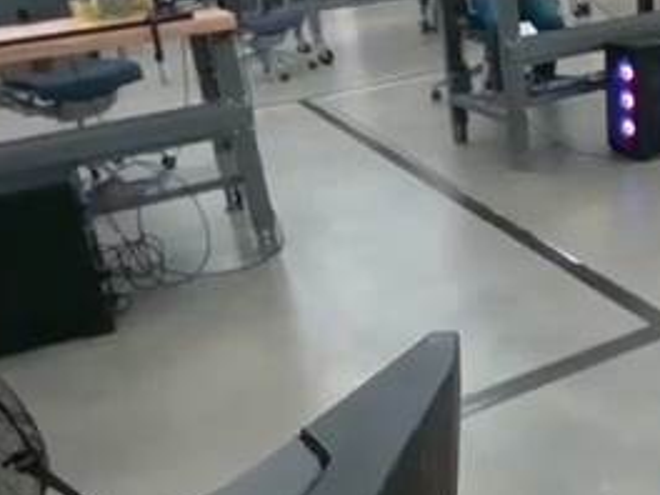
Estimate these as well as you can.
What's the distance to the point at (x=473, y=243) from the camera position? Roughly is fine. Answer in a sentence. The estimated depth of the point at (x=473, y=243) from the camera is 274 cm.
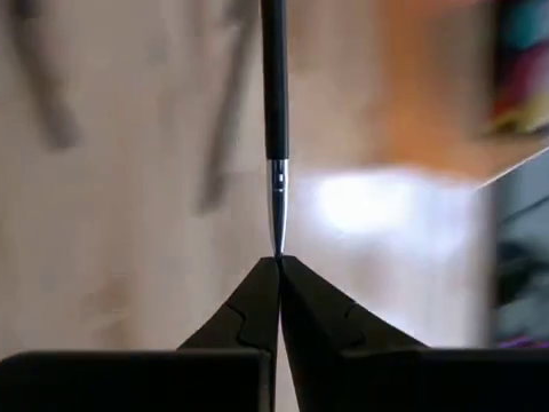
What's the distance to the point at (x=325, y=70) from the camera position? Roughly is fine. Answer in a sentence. The estimated depth of the point at (x=325, y=70) from the camera is 23 cm.
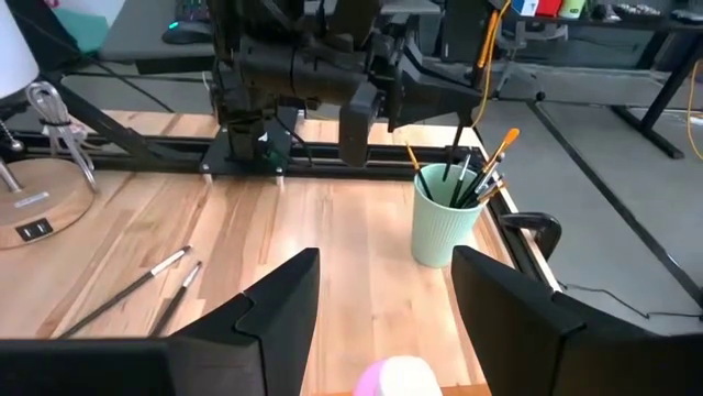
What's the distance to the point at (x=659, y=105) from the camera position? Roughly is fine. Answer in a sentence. The estimated depth of the point at (x=659, y=105) from the camera is 253 cm.
